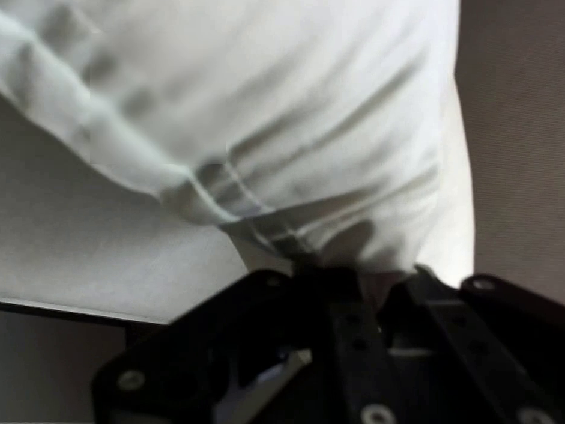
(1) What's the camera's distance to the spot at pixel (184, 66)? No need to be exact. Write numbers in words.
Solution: ninety-one millimetres
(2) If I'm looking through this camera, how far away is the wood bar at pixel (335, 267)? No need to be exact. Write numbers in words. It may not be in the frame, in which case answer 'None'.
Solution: None
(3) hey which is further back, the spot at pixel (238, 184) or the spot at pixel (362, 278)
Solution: the spot at pixel (362, 278)
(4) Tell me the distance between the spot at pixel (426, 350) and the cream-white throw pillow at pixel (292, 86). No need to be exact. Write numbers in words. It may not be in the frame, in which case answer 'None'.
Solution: sixty-seven millimetres
